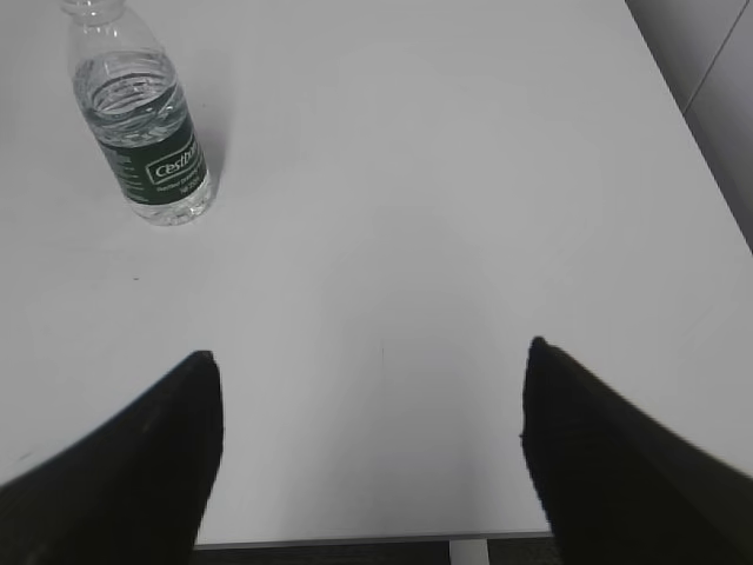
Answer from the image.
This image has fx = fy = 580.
**By how much should the gripper move forward to bring its tips level with the bottle?**
About 9.5 in.

**For a straight-on approach to the bottle, what lateral and vertical repositioning does the gripper need first?**
Left by 5.3 in and up by 1.1 in.

